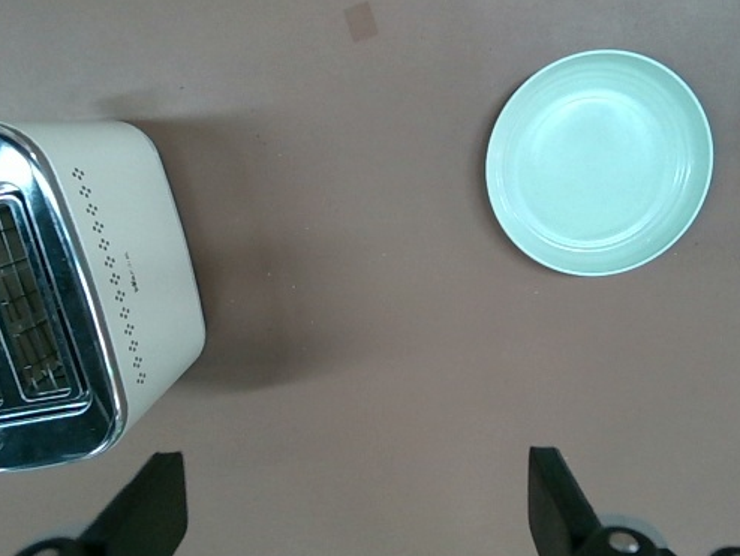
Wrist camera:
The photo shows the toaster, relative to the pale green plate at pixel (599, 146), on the left.
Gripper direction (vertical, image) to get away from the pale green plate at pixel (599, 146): down.
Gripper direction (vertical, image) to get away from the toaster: down.
